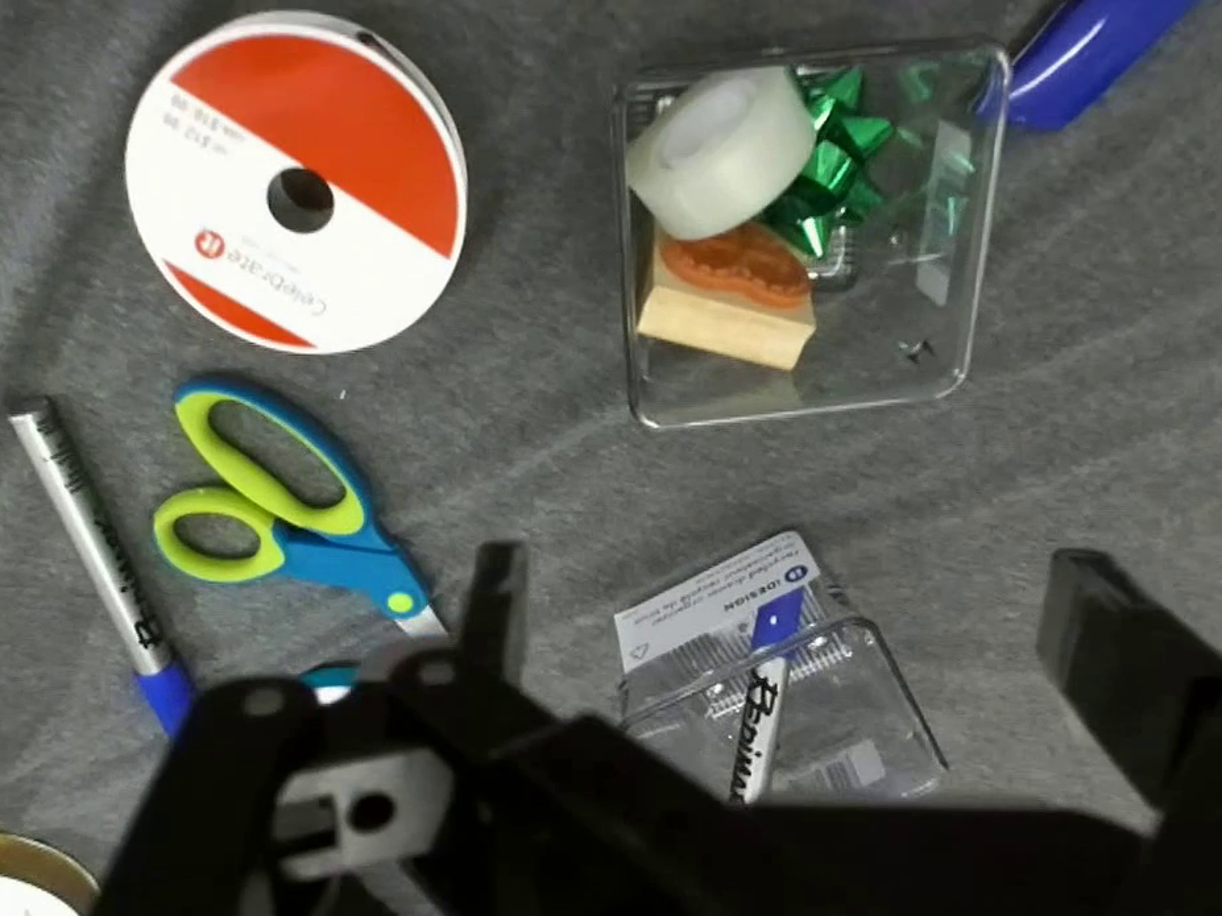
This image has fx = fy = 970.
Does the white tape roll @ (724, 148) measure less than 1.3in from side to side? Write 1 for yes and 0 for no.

0

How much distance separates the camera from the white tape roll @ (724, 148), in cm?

26.3cm.

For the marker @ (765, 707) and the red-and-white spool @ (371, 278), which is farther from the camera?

I think the marker.

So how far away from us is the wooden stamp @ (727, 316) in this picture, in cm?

28.9cm from the camera.

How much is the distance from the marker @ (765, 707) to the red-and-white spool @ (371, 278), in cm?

The distance is about 22.9cm.

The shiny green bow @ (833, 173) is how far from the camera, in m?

Approximately 0.303m.

